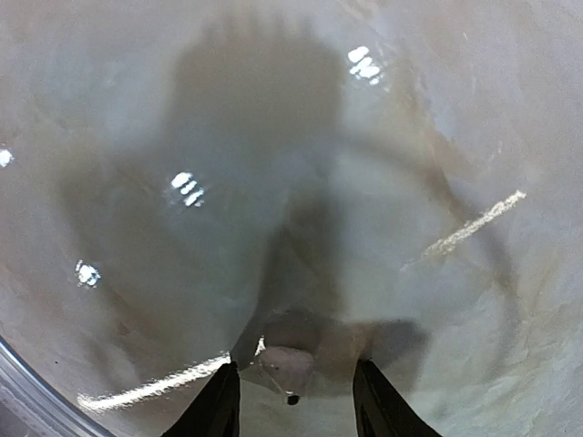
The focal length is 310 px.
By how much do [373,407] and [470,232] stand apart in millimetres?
52

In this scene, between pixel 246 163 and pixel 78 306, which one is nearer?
pixel 246 163

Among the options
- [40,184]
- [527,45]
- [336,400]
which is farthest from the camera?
[336,400]

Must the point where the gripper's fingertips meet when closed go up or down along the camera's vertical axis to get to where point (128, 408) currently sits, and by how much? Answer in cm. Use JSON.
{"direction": "down", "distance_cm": 4.1}

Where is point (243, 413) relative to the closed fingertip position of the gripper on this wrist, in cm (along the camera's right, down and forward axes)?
(-2.1, 2.7, 1.5)

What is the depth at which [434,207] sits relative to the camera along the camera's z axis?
0.070 metres

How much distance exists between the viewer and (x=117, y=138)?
68 mm

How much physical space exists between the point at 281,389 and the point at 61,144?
101mm

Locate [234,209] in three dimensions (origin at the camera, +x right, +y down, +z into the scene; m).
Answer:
(-0.014, -0.002, 0.074)

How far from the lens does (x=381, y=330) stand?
0.282 feet

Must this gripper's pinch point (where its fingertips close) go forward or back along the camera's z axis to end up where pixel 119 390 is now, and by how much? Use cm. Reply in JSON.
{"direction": "forward", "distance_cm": 1.8}

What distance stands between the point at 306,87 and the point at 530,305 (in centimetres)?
9.8

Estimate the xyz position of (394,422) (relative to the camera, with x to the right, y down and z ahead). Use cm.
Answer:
(2.3, 4.7, 5.7)

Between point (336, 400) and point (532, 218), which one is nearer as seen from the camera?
point (532, 218)

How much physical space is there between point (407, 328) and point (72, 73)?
11.9 cm

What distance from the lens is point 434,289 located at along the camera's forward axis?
80 millimetres

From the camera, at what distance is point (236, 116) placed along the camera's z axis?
65mm

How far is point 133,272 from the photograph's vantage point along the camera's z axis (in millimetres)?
83

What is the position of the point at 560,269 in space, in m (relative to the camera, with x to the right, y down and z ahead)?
(0.089, 0.017, 0.075)

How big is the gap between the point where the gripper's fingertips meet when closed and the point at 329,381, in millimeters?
12

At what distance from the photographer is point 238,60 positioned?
0.060 meters

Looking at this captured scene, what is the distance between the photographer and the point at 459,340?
0.286 feet

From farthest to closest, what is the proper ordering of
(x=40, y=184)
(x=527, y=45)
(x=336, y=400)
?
(x=336, y=400)
(x=40, y=184)
(x=527, y=45)

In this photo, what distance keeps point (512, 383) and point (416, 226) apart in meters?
0.099

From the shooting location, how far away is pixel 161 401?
4.35 inches

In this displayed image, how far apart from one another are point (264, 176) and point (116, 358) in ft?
0.318
